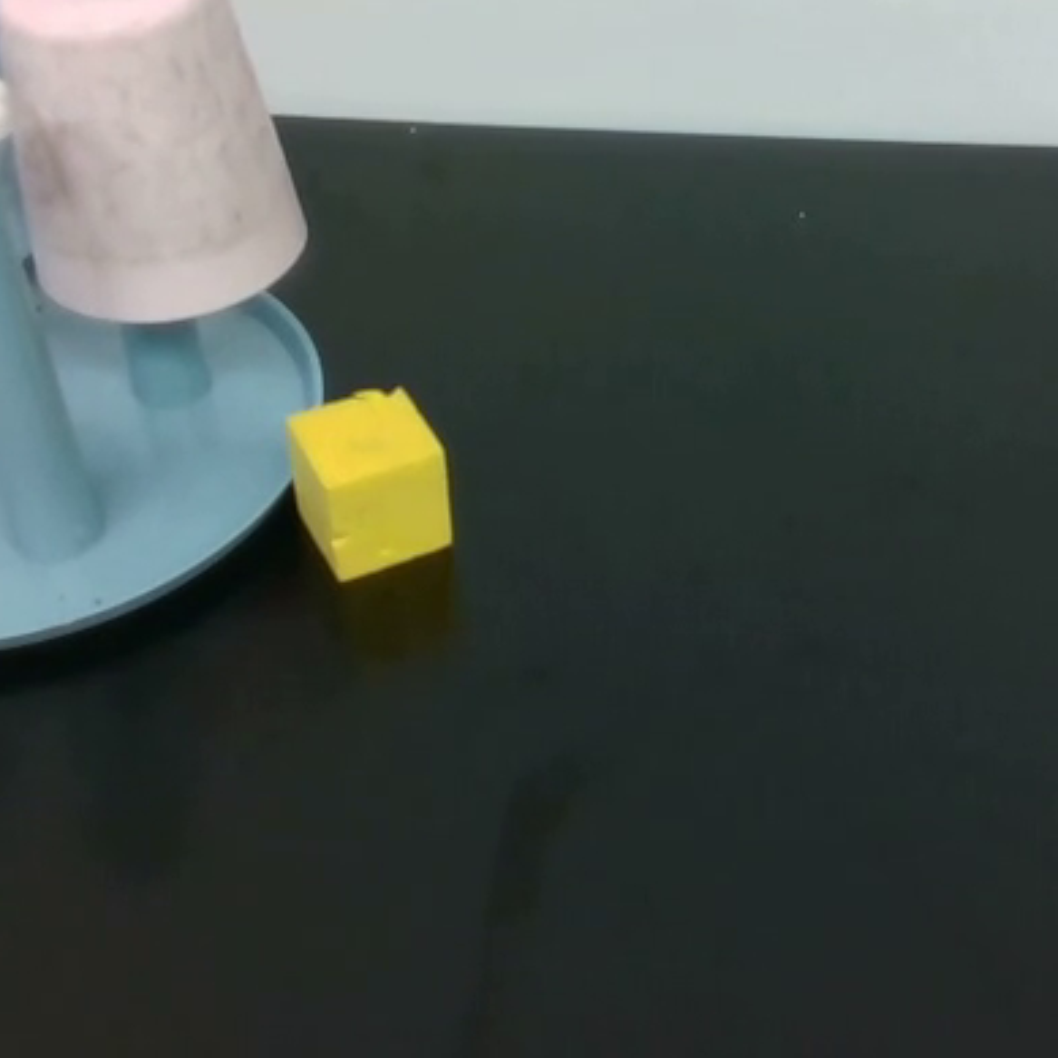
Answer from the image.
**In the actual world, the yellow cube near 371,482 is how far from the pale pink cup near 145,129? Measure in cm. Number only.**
9.3

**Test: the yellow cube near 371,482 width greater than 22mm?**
Yep.

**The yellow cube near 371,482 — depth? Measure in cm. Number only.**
38.1

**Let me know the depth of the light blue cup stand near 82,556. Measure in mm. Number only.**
389

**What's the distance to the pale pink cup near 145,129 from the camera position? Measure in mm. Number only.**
365

